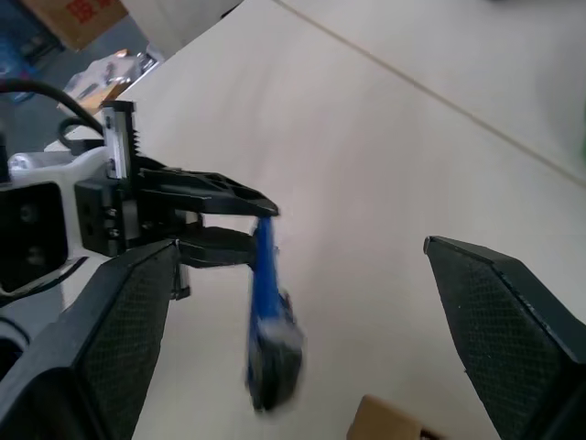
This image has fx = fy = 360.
Query: More than 20 centimetres between the camera and point (320, 46)?
Result: yes
Query: What's the 3D distance point (86, 249) to point (492, 267)? (in centimetres)
Result: approximately 18.5 centimetres
Query: Given point (492, 267) and point (86, 249), return the one farther from the camera.
Result: point (86, 249)
Query: From this vantage point, how far off is point (146, 336)? (in centimetres)
Result: approximately 7.6 centimetres
Query: Please tell me the depth of point (503, 275) as seen from the camera. (in centimetres)
Result: approximately 7.0 centimetres
